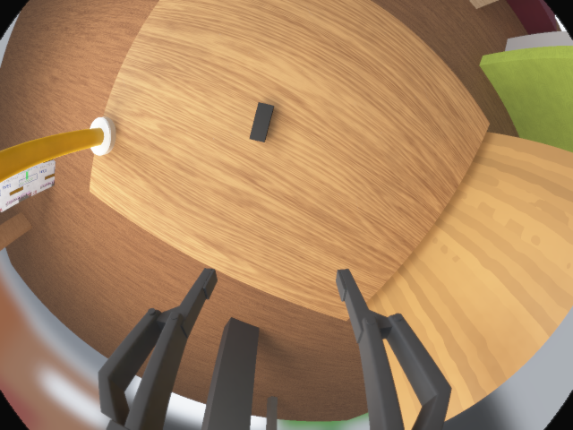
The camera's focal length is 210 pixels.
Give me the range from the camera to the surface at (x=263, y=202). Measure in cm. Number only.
40.3
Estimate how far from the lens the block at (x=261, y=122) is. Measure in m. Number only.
0.329
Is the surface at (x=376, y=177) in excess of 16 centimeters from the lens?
Yep.
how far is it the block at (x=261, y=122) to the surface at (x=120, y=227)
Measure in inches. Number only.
53.4
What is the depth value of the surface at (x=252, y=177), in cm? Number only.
38.4
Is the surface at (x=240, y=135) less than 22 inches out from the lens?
Yep.
